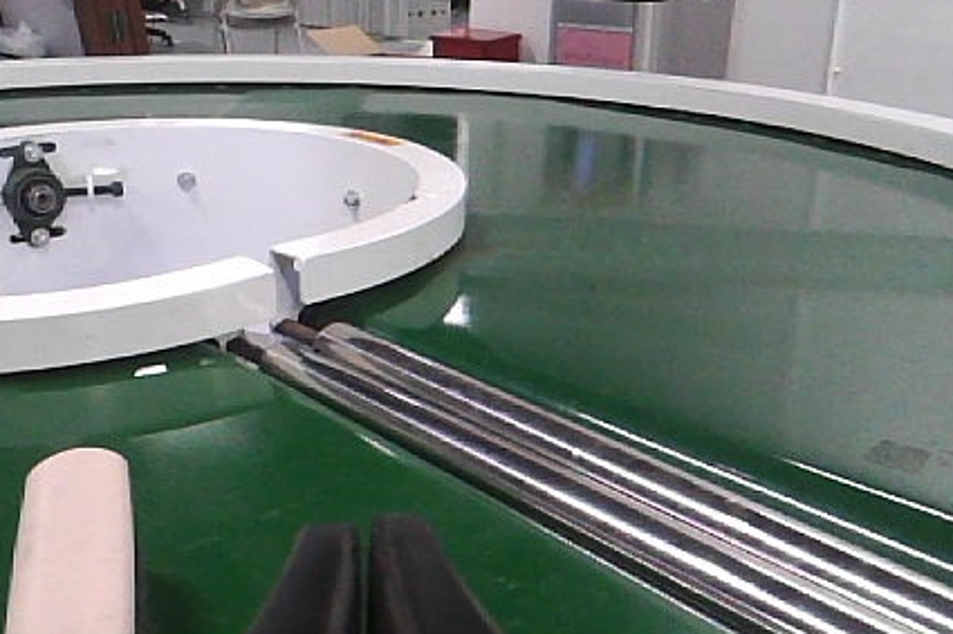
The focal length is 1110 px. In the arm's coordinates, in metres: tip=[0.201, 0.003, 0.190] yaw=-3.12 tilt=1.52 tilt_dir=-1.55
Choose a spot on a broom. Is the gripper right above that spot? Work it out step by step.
Broom: pixel (77, 610)
Spot straight below the gripper: below the image
Error right in the image ≈ -0.075 m
Error up in the image ≈ 0.164 m
Image right, in the arm's axes = (cos(yaw), sin(yaw)) = (cos(-3.12), sin(-3.12)) = (-1.000, -0.022)
Image up, in the arm's axes = (-sin(yaw), cos(yaw)) = (0.022, -1.000)
Move = error right × image right + error up × image up = -0.075 × (-1.000, -0.022) + 0.164 × (0.022, -1.000) = (0.079, -0.162) m
Goal = tip + move = (0.201, 0.003) + (0.079, -0.162) = (0.280, -0.159) m
Length of the move = √(0.079² + (-0.162)²) = 0.180 m
Lined up (within 0.02 m)? 0.180 ≥ 0.02, so no
